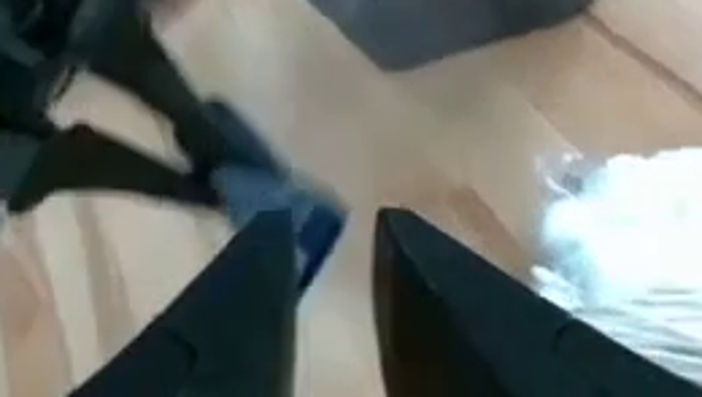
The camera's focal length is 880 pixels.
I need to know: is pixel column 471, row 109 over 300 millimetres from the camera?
yes
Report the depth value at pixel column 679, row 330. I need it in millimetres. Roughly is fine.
about 305 millimetres
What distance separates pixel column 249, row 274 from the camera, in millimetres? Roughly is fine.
about 86 millimetres
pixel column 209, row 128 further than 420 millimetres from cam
no
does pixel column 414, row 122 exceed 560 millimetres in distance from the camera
no
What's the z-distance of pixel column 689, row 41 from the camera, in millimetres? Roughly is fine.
about 379 millimetres
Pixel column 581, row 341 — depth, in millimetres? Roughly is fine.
about 75 millimetres
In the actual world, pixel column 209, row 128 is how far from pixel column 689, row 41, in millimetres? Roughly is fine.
about 212 millimetres
